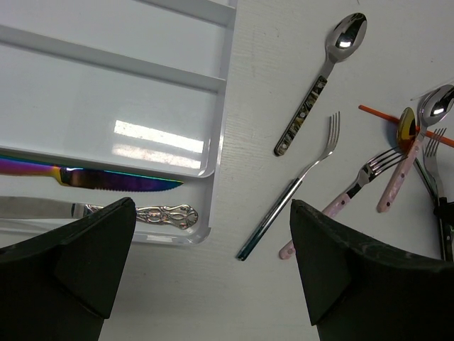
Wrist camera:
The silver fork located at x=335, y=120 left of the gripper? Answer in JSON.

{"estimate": false}

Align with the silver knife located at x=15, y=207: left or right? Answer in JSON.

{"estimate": "left"}

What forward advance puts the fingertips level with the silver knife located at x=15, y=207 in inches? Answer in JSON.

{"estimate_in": 2.1}

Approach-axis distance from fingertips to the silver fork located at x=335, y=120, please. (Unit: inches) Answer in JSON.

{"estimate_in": 7.9}

